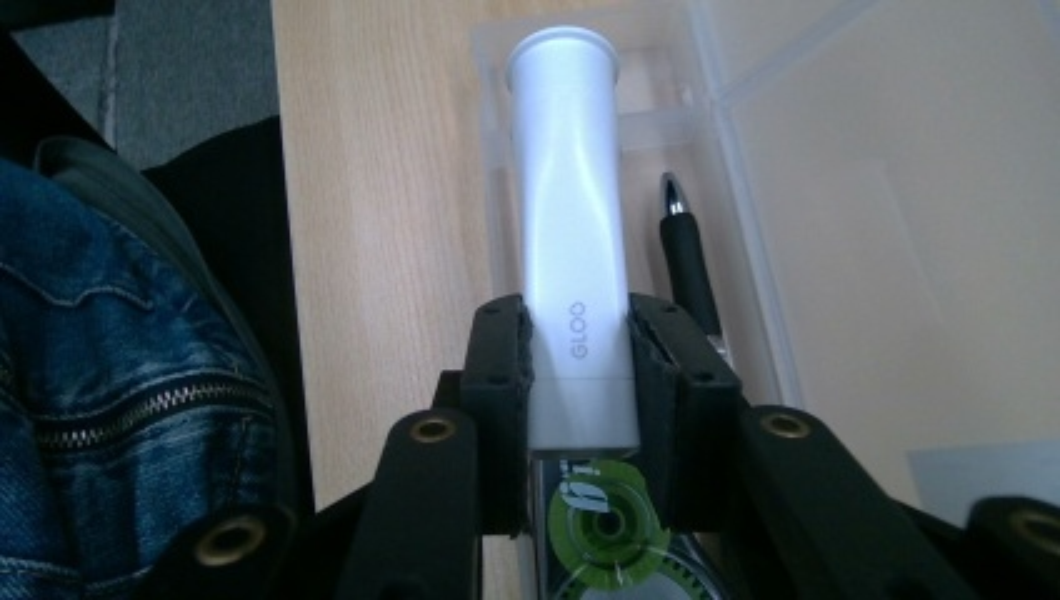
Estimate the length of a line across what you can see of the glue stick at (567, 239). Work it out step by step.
True size ≈ 1.9 cm
Endpoints: (522, 242), (620, 237)
Apparent size = √((620 - 522)² + (242 - 237)²) = 98 px
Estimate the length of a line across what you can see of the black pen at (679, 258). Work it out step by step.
True size ≈ 1.2 cm
Endpoints: (665, 262), (704, 253)
Apparent size = √((704 - 665)² + (262 - 253)²) = 40 px
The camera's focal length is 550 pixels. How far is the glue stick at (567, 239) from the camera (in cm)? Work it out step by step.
Distance = focal length × true size / apparent size = 550 × 1.9 / 98 = 10.7 cm
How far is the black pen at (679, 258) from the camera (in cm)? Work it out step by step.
Distance = focal length × true size / apparent size = 550 × 1.2 / 40 = 16.5 cm
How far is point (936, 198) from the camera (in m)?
0.17
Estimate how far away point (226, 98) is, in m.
0.99
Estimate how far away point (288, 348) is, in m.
0.23
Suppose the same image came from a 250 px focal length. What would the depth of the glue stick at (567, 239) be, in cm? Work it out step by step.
Distance = focal length × true size / apparent size = 250 × 1.9 / 98 = 4.8 cm
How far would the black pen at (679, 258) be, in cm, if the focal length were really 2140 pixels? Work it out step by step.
Distance = focal length × true size / apparent size = 2140 × 1.2 / 40 = 64.2 cm
